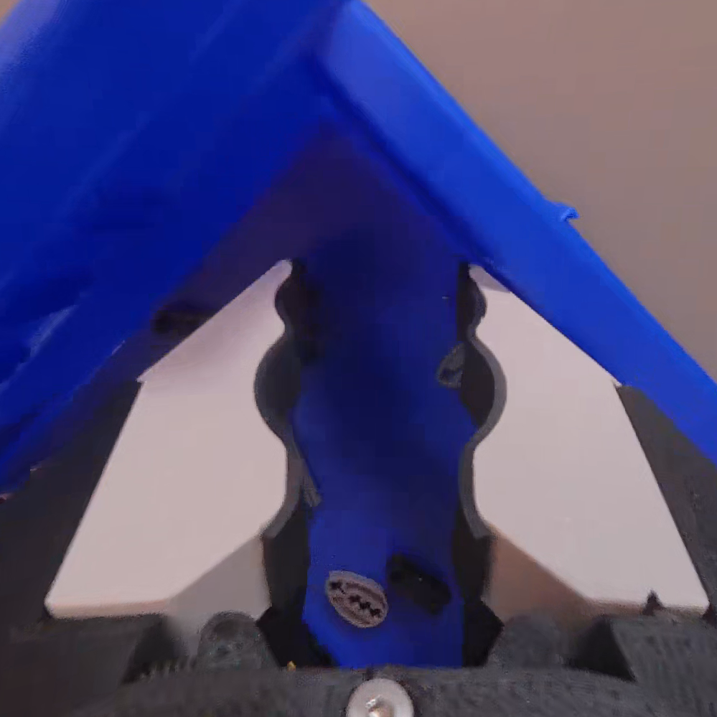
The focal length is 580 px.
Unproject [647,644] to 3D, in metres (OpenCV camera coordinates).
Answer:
(0.030, 0.029, 0.060)

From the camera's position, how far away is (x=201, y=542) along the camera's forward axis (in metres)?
0.07

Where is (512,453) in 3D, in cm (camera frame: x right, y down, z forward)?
(2.2, 1.3, 8.2)

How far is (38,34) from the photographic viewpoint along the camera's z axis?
60mm

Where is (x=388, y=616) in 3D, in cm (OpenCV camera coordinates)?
(1.1, 8.7, 20.4)

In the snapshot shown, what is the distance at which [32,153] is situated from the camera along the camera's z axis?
7.4 centimetres

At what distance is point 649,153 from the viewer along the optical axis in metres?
0.15

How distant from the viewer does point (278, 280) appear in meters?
0.12

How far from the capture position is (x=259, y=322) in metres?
0.11

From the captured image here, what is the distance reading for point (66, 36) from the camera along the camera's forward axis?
0.06 meters

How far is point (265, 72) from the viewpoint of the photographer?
0.10 metres

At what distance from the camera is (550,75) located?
0.480ft
